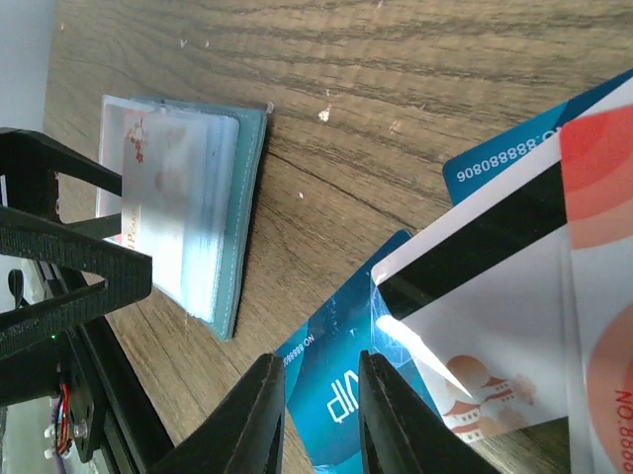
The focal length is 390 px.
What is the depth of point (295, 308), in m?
0.15
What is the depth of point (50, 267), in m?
0.43
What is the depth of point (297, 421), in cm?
14.7
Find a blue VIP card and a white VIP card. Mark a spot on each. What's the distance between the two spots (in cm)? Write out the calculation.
Blue VIP card: pixel (478, 165), depth ~ 9.9 cm
White VIP card: pixel (473, 283), depth ~ 9.9 cm
Difference in the image plane ~ 3.1 cm
Depth difference = 9.9 - 9.9 = 0.0 cm
Total distance = sqrt(difference in the image plane**2 + depth difference**2) = sqrt(3.1**2 + 0.0**2) = 3.1 cm
